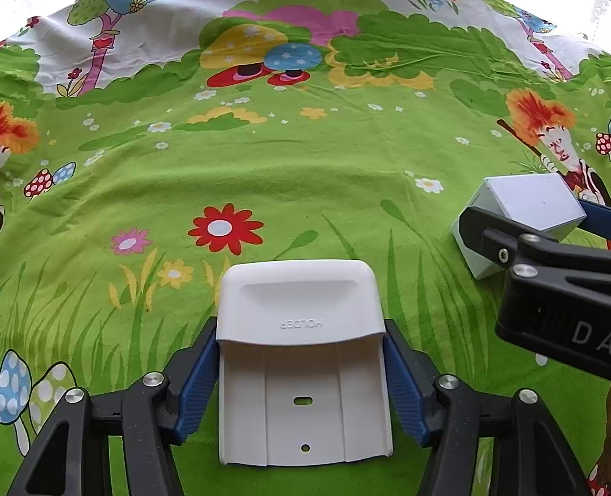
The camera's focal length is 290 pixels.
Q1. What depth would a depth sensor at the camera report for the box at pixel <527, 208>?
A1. 10.9 cm

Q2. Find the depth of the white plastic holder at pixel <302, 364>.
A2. 10.7 cm

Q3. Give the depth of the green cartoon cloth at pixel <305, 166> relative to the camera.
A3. 17.6 cm

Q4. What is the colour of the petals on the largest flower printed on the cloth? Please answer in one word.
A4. Red

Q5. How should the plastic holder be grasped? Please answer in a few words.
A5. Gently, by its two opposite sides.

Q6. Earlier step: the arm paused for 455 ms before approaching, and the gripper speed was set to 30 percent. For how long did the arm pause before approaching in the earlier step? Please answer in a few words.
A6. 455 ms

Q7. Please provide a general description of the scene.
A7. A cloth printed with cartoon plants, mushrooms and figures covers the surface. A white plastic holder lies between the jaws of a dark gripper at the bottom of the view, and a white box is visible to the right. Part of another dark gripper extends in from the right side, near the box.

